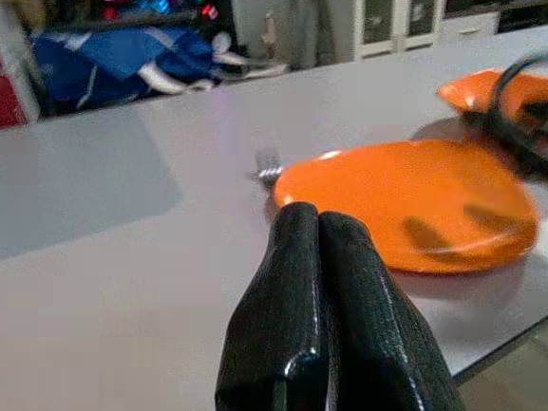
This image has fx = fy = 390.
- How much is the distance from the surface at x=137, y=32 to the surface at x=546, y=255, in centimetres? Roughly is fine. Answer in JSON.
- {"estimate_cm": 84}
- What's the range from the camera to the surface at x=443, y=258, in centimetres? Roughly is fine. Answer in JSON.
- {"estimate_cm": 29}
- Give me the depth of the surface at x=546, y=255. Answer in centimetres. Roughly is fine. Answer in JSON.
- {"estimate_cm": 29}
